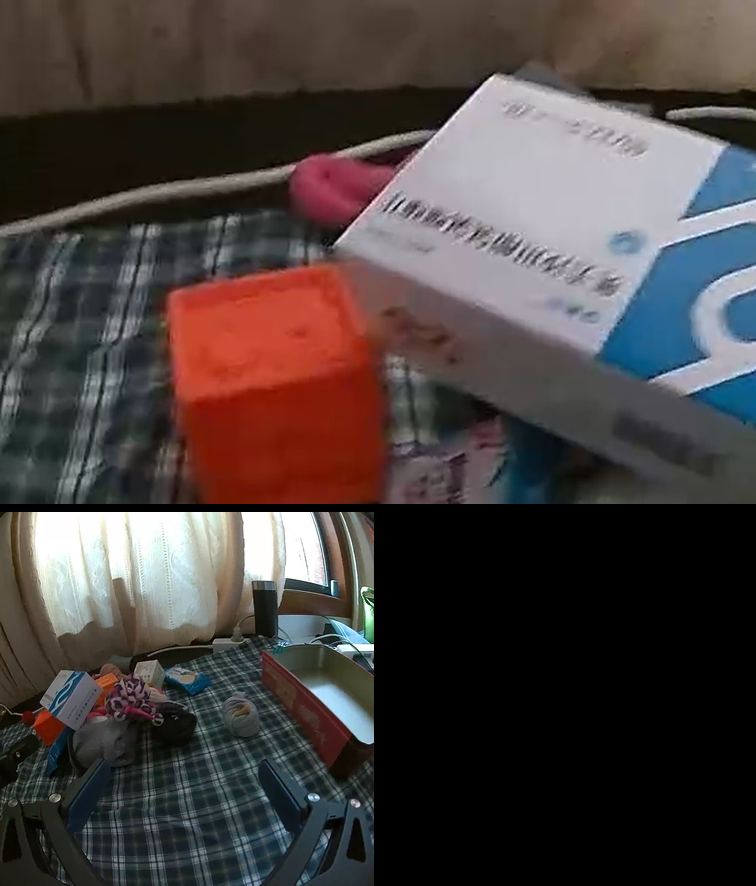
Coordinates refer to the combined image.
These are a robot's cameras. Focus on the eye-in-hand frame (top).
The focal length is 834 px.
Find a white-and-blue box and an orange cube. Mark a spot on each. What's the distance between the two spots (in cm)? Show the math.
White-and-blue box: pixel (615, 283), depth ~ 17.1 cm
Orange cube: pixel (276, 397), depth ~ 19.6 cm
Offset across the image ~ 8.0 cm
Depth offset = 19.6 - 17.1 = 2.5 cm
Total distance = sqrt(offset across the image**2 + depth offset**2) = sqrt(8.0**2 + 2.5**2) = 8.4 cm
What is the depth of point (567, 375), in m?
0.17
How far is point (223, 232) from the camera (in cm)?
34.6
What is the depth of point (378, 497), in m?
0.22
